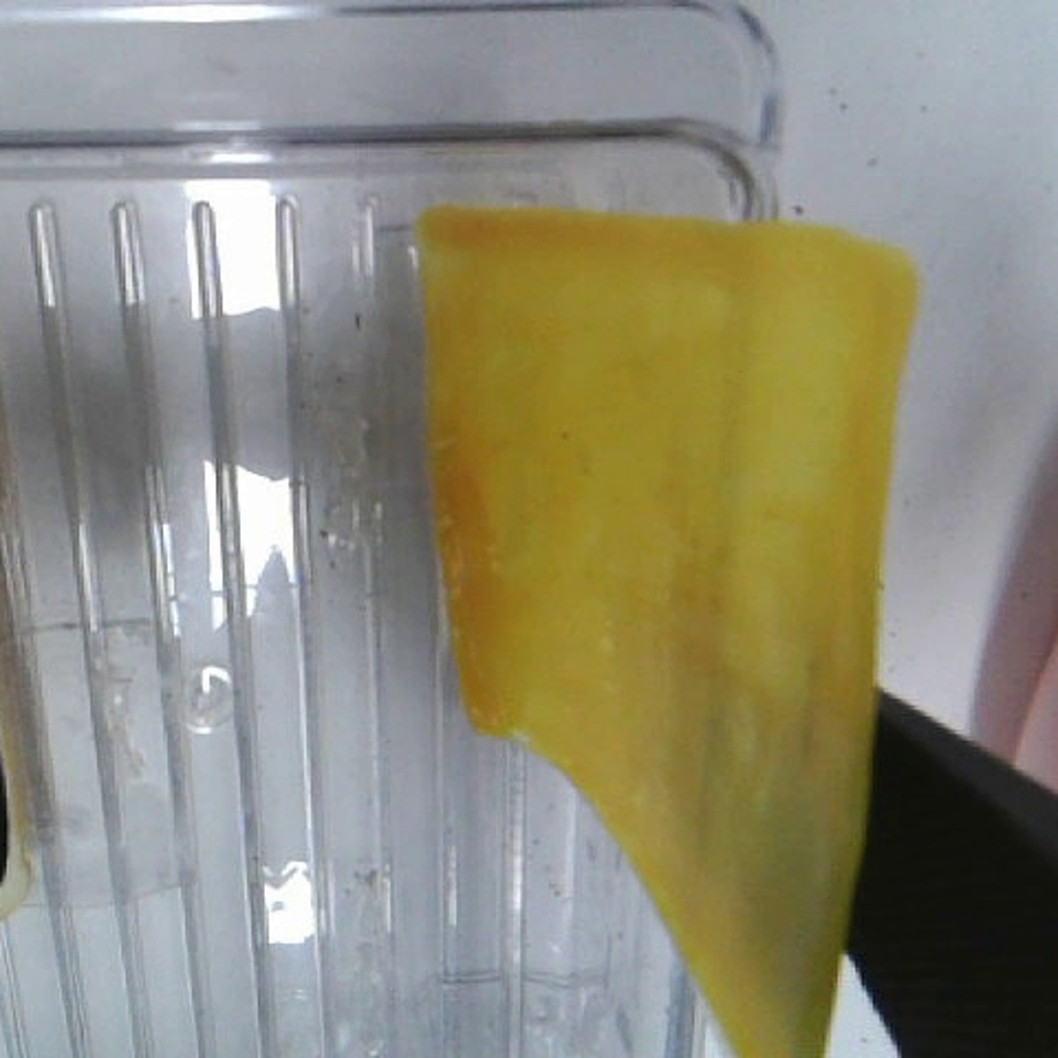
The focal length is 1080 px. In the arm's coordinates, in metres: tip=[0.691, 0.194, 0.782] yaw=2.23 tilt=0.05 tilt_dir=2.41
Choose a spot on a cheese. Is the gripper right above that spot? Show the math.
Cheese: pixel (673, 596)
Where the gripper would land: (382, 574)
Error right in the picture: about 0.027 m
Error up in the picture: about 0.022 m, ignoring height (the point only appears below the landing spot because of the viewpoint)
Picture right, in the arm's axes = (cos(yaw), sin(yaw)) = (cos(2.23), sin(2.23)) = (-0.612, 0.790)
Picture up, in the arm's axes = (-sin(yaw), cos(yaw)) = (-0.790, -0.612)
Move = error right * picture right + error up * picture up = 0.027 * (-0.612, 0.790) + 0.022 * (-0.790, -0.612) = (-0.034, 0.008) m
Target = tip + move = (0.691, 0.194) + (-0.034, 0.008) = (0.657, 0.202) m
Distance to move = sqrt((-0.034)^2 + 0.008^2) = 0.035 m
Lined up (within 0.02 m)? 0.035 >= 0.02, so no
